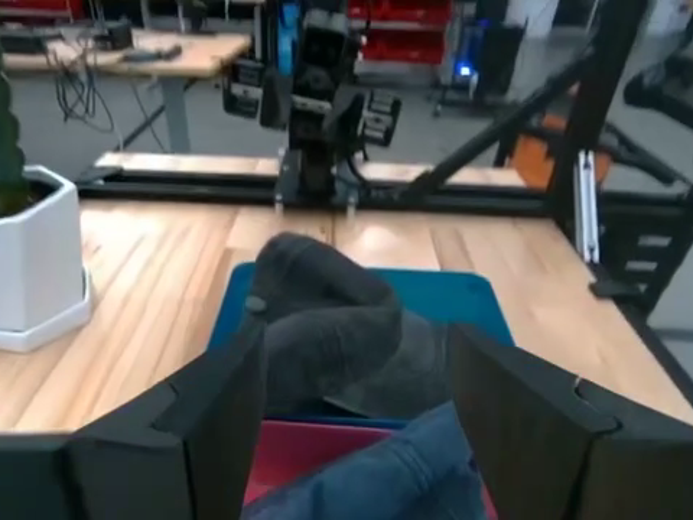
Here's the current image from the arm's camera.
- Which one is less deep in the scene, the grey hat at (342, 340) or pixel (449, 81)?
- The grey hat at (342, 340).
